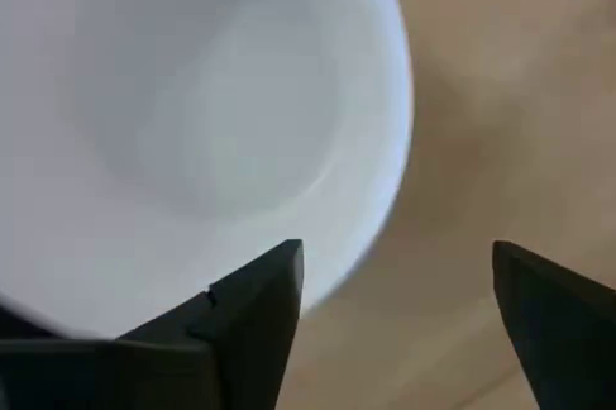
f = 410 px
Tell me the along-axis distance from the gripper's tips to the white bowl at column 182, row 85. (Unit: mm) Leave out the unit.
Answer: 88
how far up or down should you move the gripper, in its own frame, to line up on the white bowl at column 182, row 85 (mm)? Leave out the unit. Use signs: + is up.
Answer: 36
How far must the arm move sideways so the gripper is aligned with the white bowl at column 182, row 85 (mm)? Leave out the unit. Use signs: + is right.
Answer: -89
